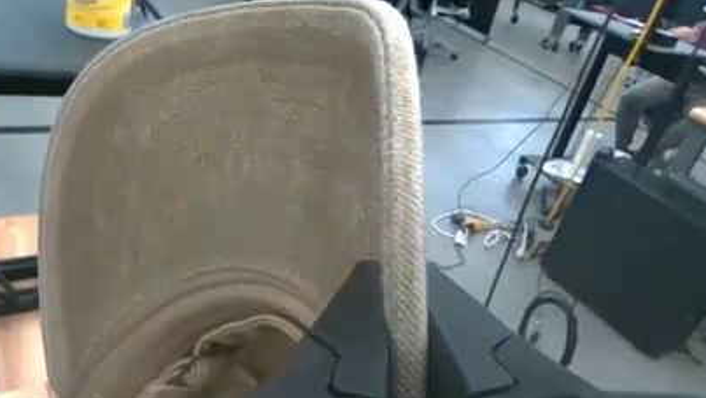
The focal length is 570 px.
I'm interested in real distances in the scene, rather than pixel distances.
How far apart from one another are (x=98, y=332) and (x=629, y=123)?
3.43 m

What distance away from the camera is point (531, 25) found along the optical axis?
20.018 ft

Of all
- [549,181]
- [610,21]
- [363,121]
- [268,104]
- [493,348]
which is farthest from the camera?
[549,181]

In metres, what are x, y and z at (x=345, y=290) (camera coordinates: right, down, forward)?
(-0.001, 0.014, 0.091)

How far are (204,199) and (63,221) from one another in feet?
0.14

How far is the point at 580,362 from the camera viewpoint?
211.1cm

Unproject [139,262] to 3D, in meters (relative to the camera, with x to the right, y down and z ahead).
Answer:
(-0.068, 0.020, 0.179)

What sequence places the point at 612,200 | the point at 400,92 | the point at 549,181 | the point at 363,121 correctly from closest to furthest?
the point at 400,92
the point at 363,121
the point at 612,200
the point at 549,181

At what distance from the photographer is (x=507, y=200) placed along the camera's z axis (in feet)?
10.39

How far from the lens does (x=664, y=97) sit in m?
2.99

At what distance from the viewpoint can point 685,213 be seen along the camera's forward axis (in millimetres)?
2112

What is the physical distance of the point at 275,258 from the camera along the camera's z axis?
16.6 cm

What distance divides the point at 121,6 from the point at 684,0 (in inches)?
94.10

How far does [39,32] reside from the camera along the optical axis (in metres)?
0.91

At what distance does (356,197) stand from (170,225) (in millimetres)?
67

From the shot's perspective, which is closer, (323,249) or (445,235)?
(323,249)

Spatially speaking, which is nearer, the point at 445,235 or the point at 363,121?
the point at 363,121

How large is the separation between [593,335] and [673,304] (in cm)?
31.3

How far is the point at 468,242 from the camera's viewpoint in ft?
8.79

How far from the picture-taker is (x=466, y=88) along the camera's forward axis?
4726 millimetres

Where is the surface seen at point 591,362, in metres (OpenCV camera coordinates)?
(0.875, 0.599, 2.115)

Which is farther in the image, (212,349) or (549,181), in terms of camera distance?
(549,181)

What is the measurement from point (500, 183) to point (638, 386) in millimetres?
1485
